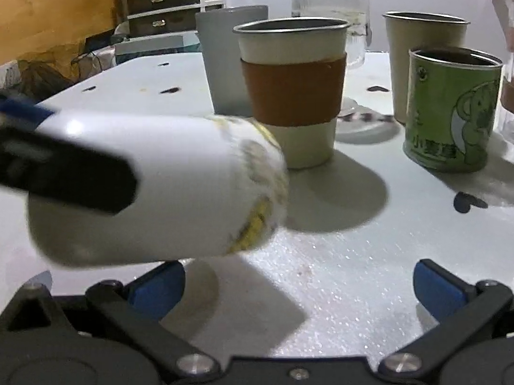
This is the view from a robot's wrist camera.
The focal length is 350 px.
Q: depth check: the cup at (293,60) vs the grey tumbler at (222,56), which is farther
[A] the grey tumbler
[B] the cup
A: [A] the grey tumbler
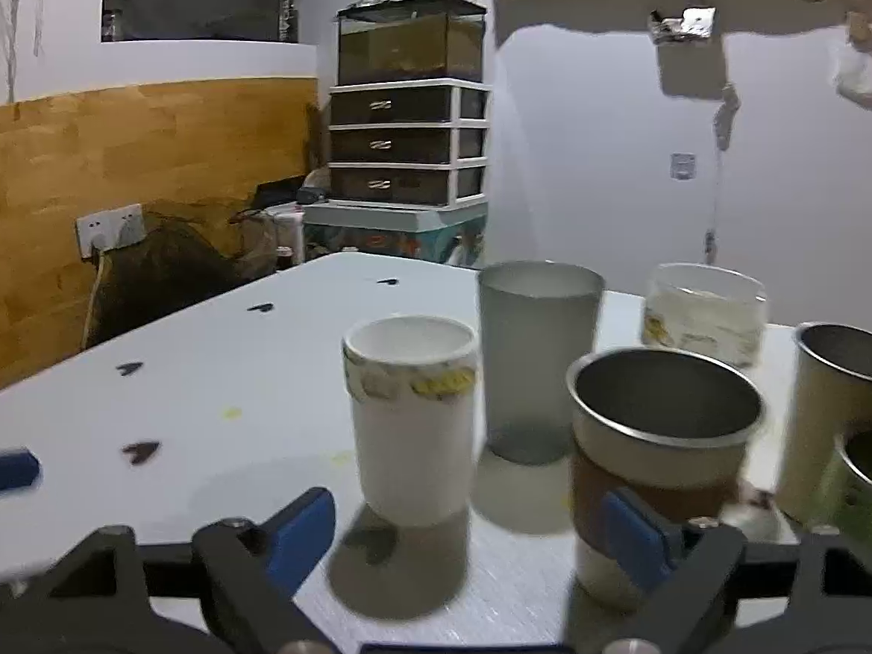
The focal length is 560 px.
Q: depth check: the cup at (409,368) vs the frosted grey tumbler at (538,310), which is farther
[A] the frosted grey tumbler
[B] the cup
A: [A] the frosted grey tumbler
